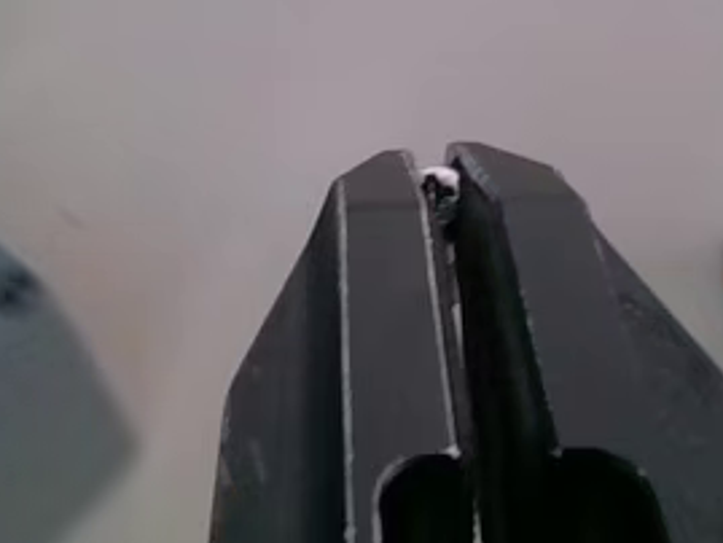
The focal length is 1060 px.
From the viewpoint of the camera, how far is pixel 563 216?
0.078 metres

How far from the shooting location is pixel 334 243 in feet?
0.253

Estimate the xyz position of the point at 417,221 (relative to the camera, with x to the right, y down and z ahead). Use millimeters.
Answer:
(4, -4, 78)

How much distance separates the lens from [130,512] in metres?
0.191

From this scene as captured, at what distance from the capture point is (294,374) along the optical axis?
0.226ft

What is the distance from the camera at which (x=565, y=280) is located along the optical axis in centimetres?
7.3

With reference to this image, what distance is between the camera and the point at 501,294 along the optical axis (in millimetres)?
74

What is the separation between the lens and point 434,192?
0.083 metres

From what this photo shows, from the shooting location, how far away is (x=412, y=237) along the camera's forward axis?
0.077 metres

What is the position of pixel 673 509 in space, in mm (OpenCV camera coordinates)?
(18, 13, 62)

